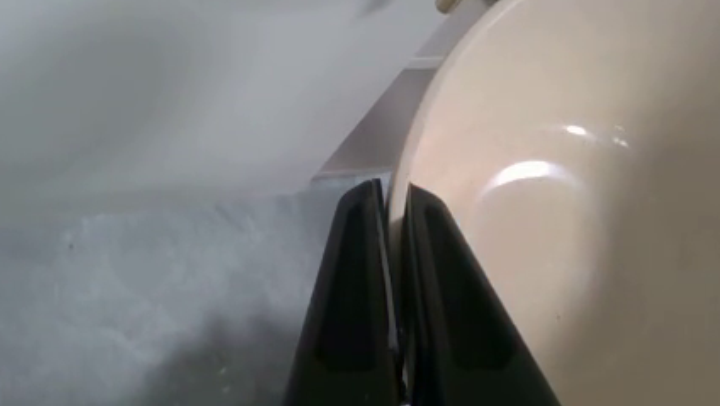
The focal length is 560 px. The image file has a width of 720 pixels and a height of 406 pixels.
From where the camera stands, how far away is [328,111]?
0.493 metres

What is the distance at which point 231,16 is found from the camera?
319 mm

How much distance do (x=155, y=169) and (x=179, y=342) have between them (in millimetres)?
299

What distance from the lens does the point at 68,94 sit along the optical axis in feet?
1.174

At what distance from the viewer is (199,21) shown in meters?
0.316

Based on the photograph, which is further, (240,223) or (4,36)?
(240,223)

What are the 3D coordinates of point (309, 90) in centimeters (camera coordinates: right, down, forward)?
(-3.9, -8.8, 44.1)

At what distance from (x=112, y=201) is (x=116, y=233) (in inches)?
6.03

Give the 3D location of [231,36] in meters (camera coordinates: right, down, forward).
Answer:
(-0.078, -0.100, 0.339)

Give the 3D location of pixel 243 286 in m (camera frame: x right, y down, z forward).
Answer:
(-0.166, 0.119, 0.784)

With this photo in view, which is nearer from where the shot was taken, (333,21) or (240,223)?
(333,21)

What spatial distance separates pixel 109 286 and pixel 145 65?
461 millimetres

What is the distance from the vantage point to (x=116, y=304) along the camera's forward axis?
28.13 inches

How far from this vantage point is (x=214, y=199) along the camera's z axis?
27.19 inches

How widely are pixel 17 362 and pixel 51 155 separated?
1.166 feet

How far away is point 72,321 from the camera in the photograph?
69.0 centimetres

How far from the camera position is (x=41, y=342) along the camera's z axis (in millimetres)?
671

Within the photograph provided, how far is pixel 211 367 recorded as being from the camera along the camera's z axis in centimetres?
73.8

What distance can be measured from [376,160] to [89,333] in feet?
1.448

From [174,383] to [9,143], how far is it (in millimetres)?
418
